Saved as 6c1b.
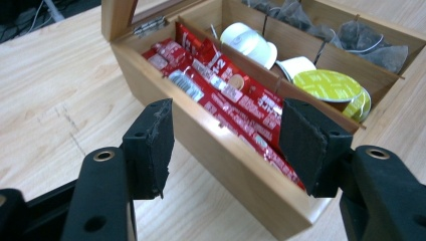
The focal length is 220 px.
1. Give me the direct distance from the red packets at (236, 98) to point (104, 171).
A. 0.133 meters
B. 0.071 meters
A.
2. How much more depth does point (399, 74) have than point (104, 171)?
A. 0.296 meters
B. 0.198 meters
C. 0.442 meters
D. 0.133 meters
D.
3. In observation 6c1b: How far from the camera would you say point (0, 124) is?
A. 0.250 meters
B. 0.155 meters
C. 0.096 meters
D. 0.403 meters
A.
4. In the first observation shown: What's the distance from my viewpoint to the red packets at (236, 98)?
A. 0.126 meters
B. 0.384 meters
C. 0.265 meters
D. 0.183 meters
D.
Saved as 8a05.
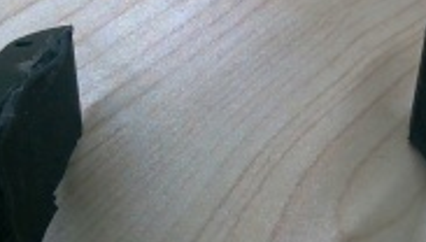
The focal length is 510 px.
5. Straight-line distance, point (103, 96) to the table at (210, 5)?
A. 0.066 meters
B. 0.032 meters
B.
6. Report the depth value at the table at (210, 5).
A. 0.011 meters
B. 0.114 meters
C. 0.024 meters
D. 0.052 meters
B.
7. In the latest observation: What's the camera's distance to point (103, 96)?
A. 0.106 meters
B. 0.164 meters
A.
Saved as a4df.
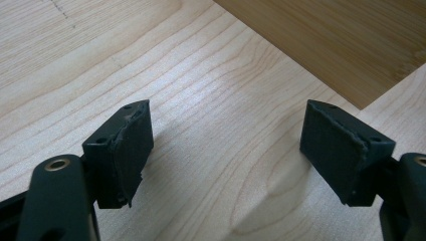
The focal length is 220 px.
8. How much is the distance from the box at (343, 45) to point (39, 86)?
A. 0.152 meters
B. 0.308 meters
A.
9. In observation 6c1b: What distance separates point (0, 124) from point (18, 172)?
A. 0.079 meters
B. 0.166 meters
A.
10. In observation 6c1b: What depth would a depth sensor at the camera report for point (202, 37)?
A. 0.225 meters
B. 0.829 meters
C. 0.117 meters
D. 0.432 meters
A.
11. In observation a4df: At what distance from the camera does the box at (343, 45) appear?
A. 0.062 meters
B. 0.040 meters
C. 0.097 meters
C.
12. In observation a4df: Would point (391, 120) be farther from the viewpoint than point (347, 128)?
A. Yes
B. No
A.
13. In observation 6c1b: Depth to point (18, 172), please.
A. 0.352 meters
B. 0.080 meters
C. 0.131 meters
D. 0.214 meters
D.
